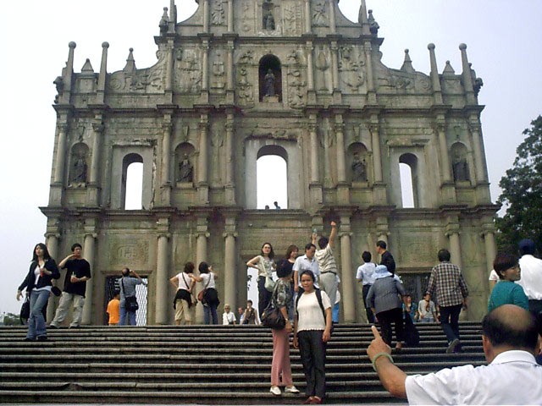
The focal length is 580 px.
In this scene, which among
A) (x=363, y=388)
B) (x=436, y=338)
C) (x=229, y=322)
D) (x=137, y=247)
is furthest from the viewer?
(x=137, y=247)

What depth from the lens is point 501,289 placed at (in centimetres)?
703

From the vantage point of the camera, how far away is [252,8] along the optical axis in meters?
24.2

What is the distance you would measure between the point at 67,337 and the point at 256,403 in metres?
5.29

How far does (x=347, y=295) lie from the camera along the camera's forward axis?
20.2 meters

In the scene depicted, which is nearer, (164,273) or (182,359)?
(182,359)

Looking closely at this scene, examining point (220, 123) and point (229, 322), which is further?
point (220, 123)

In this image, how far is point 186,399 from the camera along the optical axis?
8148 mm

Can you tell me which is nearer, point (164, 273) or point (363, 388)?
point (363, 388)

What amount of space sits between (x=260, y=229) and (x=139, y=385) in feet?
42.1

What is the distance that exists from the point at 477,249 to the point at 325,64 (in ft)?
30.4

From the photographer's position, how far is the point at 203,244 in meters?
20.7

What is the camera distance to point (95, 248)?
2081 cm

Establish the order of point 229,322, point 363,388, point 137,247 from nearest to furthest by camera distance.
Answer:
point 363,388, point 229,322, point 137,247

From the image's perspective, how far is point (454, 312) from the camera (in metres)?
9.86

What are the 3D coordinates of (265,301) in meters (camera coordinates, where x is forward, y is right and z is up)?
(11.90, -0.11, -2.01)

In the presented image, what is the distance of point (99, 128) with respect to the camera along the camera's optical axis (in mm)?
22141

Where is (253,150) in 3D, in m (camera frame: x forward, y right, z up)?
(22.41, -0.67, 2.03)

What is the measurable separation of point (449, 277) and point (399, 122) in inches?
554

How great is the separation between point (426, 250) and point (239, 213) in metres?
6.97

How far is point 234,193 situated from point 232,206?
2.30 feet

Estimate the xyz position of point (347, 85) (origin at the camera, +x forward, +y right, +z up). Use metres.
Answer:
(23.31, 3.06, 4.72)

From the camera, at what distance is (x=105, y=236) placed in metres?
21.1
